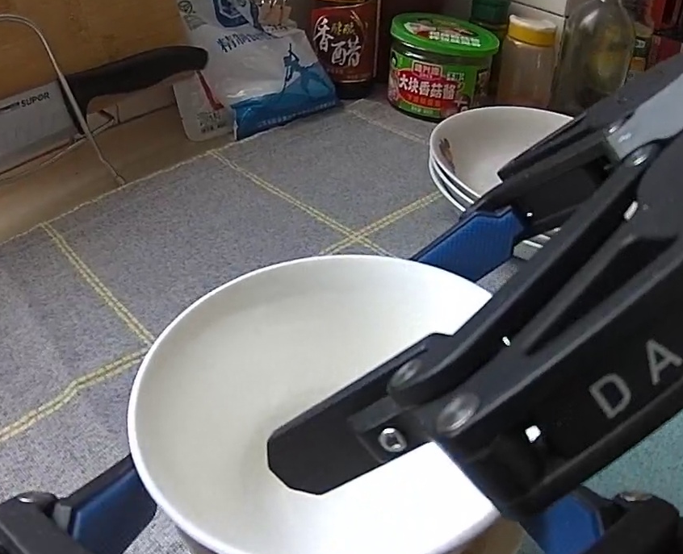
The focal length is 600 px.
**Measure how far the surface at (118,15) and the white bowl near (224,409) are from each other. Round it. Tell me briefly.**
My estimate is 38cm.

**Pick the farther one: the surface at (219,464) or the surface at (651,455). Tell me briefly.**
The surface at (651,455) sits farther back.

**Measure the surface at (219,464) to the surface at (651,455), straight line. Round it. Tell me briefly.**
21cm or so.

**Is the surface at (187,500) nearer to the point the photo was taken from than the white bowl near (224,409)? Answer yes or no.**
yes

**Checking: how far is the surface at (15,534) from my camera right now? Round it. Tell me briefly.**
Depth: 8cm.

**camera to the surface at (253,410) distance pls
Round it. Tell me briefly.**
I'd say 18cm.

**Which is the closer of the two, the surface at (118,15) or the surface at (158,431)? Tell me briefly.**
The surface at (158,431) is closer.

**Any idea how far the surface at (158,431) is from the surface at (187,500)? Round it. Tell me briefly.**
They're about 2cm apart.

